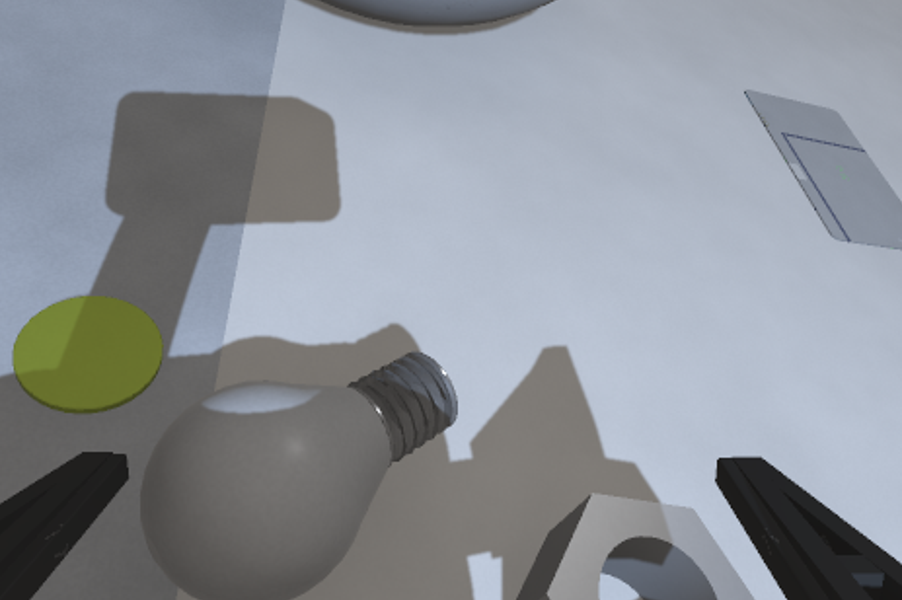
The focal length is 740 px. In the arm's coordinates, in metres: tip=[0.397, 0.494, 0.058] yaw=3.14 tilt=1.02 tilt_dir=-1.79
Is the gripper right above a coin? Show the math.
Coin: at (88, 355)
Going straight down, the gripper lands at: (354, 568)
Error right in the image ~ -0.055 m
Error up in the image ~ 0.032 m
Image right, in the arm's axes = (cos(yaw), sin(yaw)) = (cos(3.14), sin(3.14)) = (-1.000, 0.002)
Image up, in the arm's axes = (-sin(yaw), cos(yaw)) = (-0.002, -1.000)
Move = error right * image right + error up * image up = -0.055 * (-1.000, 0.002) + 0.032 * (-0.002, -1.000) = (0.055, -0.032) m
Target = tip + move = (0.397, 0.494) + (0.055, -0.032) = (0.452, 0.462) m
Distance to move = sqrt(0.055**2 + (-0.032)**2) = 0.064 m
Lined up (within 0.02 m)? 0.064 >= 0.02, so no
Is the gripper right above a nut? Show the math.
Nut: at (676, 597)
Going straight down, the gripper lands at: (354, 568)
Error right in the image ~ 0.062 m
Error up in the image ~ -0.002 m
Image right, in the arm's axes = (cos(yaw), sin(yaw)) = (cos(3.14), sin(3.14)) = (-1.000, 0.002)
Image up, in the arm's axes = (-sin(yaw), cos(yaw)) = (-0.002, -1.000)
Move = error right * image right + error up * image up = 0.062 * (-1.000, 0.002) + (-0.002) * (-0.002, -1.000) = (-0.062, 0.002) m
Target = tip + move = (0.397, 0.494) + (-0.062, 0.002) = (0.335, 0.496) m
Distance to move = sqrt((-0.062)**2 + 0.002**2) = 0.062 m
Lined up (within 0.02 m)? 0.062 >= 0.02, so no
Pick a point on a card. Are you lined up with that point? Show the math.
Card: at (838, 176)
Going straight down, the gripper lands at: (354, 568)
Error right in the image ~ 0.181 m
Error up in the image ~ 0.175 m
Image right, in the arm's axes = (cos(yaw), sin(yaw)) = (cos(3.14), sin(3.14)) = (-1.000, 0.002)
Image up, in the arm's axes = (-sin(yaw), cos(yaw)) = (-0.002, -1.000)
Move = error right * image right + error up * image up = 0.181 * (-1.000, 0.002) + 0.175 * (-0.002, -1.000) = (-0.181, -0.175) m
Target = tip + move = (0.397, 0.494) + (-0.181, -0.175) = (0.216, 0.319) m
Distance to move = sqrt((-0.181)**2 + (-0.175)**2) = 0.252 m
Lined up (within 0.02 m)? 0.252 >= 0.02, so no
